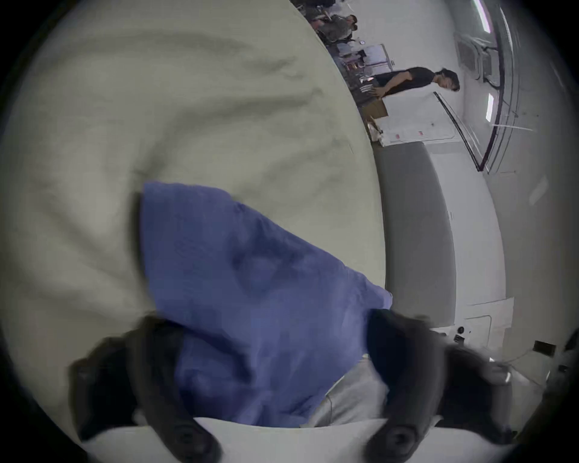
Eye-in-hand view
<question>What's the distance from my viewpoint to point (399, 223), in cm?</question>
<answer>Around 104.1 cm</answer>
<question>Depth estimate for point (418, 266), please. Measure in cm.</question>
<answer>Around 87.5 cm</answer>
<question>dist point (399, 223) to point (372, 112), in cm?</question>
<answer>Around 509.5 cm</answer>
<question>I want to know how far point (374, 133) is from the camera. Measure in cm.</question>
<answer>Around 378.4 cm</answer>
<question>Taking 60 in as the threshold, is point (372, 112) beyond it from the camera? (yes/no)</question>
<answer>Yes</answer>
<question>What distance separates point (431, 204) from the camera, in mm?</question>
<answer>Around 931 mm</answer>
